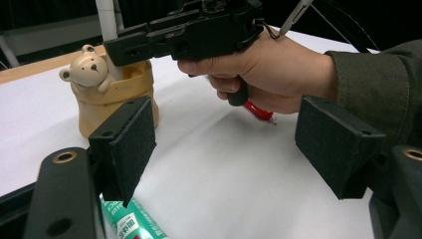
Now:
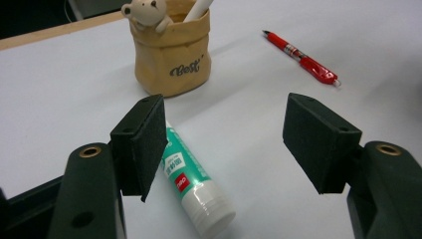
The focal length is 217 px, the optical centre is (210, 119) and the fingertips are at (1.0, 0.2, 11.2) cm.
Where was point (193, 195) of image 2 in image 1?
out of view
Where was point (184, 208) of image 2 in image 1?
out of view
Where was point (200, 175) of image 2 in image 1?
[155, 234]
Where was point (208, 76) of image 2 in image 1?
[157, 121]
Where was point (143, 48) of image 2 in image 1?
[87, 106]
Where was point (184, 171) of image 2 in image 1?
[138, 233]
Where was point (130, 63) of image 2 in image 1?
[74, 115]
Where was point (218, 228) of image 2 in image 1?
out of view
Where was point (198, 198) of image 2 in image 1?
out of view
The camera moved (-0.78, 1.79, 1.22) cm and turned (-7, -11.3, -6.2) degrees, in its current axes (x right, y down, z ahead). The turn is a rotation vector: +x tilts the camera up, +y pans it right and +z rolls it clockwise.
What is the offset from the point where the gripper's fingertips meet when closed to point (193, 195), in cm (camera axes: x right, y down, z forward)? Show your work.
Match in image 1: out of view, so can't triangulate
Depth ≈ 13.4 cm
Right of the camera = (x − centre x) × depth / focal length = (193 − 210) × 13.4 / 217 = -1.0 cm
Down from the camera = (y − centre y) × depth / focal length = (195 − 119) × 13.4 / 217 = 4.7 cm
Offset = (right, down, depth) − fingertips = (-1.0, 4.7, 13.4) − (1.0, 0.2, 11.2) = (-2.0, 4.5, 2.2) cm
Is that point where the fingertips would close? no
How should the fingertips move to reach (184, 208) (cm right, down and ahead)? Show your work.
Match in image 1: out of view, so can't triangulate
Depth ≈ 13.7 cm
Right of the camera = (x − centre x) × depth / focal length = (184 − 210) × 13.7 / 217 = -1.6 cm
Down from the camera = (y − centre y) × depth / focal length = (208 − 119) × 13.7 / 217 = 5.6 cm
Offset = (right, down, depth) − fingertips = (-1.6, 5.6, 13.7) − (1.0, 0.2, 11.2) = (-2.6, 5.4, 2.5) cm
Is that point where the fingertips would close? no
